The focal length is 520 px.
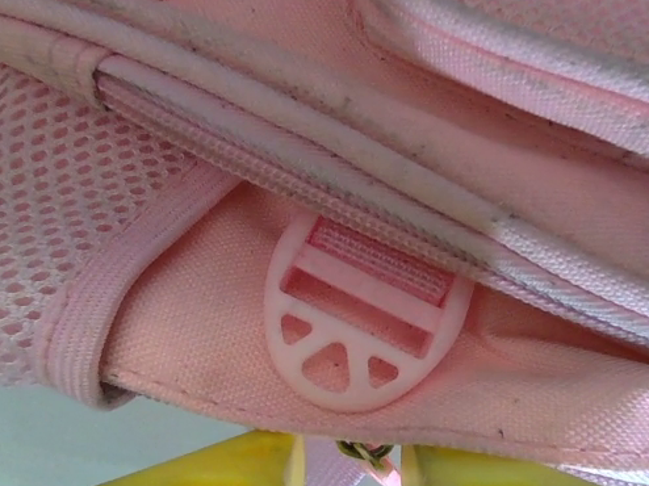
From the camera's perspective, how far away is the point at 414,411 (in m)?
0.07

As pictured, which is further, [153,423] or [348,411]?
[153,423]

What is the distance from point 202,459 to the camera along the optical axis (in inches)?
2.96

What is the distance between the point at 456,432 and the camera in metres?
0.07

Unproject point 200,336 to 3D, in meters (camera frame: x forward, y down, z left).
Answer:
(0.074, 0.013, 0.018)

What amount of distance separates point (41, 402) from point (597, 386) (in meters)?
0.25

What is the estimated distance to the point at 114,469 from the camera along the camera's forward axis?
22.8cm

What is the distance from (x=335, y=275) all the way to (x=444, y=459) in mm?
31

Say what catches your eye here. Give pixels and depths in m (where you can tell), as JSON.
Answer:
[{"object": "pink buckle", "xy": [363, 330], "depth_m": 0.072}, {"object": "bag", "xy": [520, 67]}]

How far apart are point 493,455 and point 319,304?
0.104 feet

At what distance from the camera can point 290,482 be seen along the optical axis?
7.7 cm

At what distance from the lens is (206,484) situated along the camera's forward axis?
7.1cm

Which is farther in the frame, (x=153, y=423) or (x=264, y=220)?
(x=153, y=423)

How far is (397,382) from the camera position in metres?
0.07

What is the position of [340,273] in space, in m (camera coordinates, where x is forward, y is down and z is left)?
(0.074, 0.004, -0.002)

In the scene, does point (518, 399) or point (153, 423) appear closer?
point (518, 399)

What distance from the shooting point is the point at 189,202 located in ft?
0.26

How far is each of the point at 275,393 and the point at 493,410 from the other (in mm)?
31
